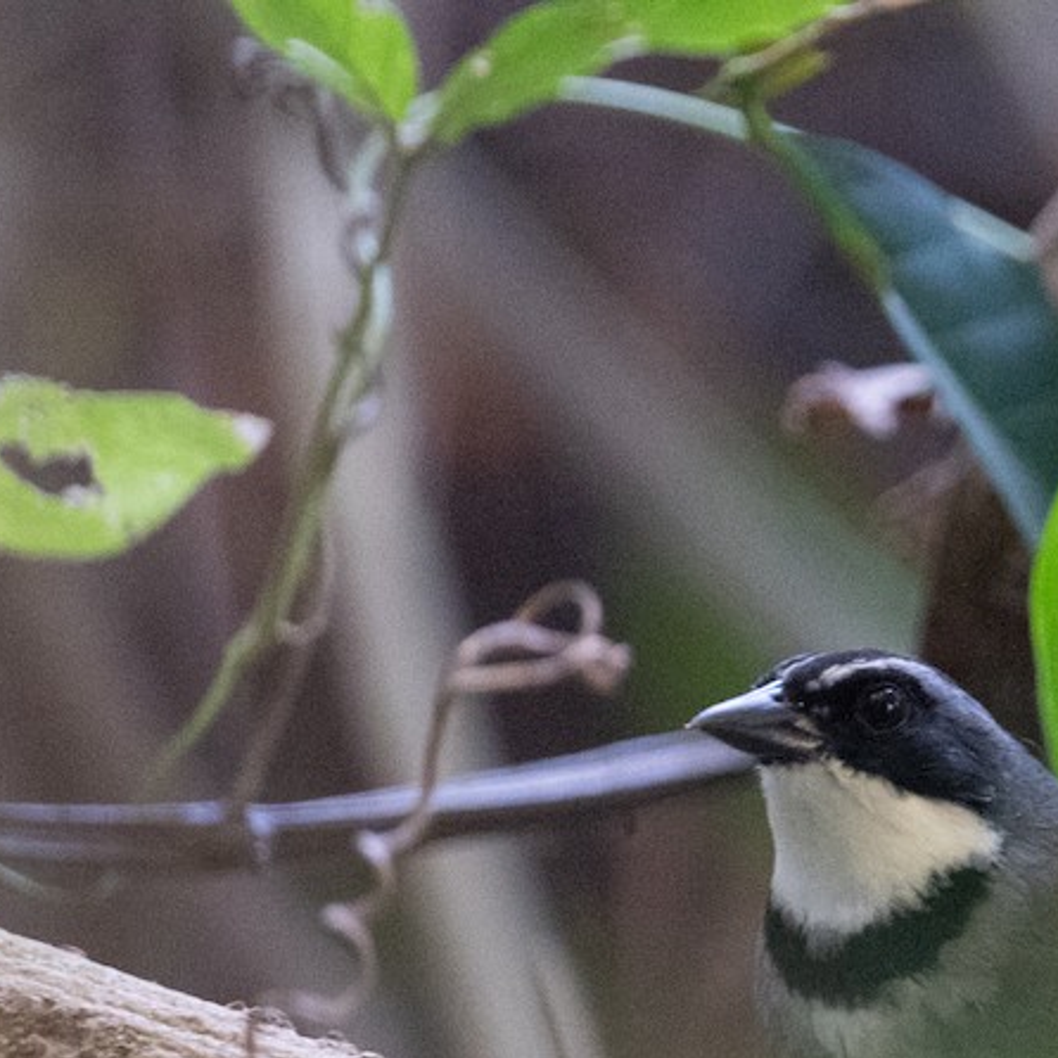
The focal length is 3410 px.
Looking at the green stem seen at x=311, y=480, how wide is it? I'd estimate 0.5 centimetres.
Between the green stem seen at x=311, y=480 and the bird seen at x=1014, y=973, how far is it? About 11.9 centimetres apart.
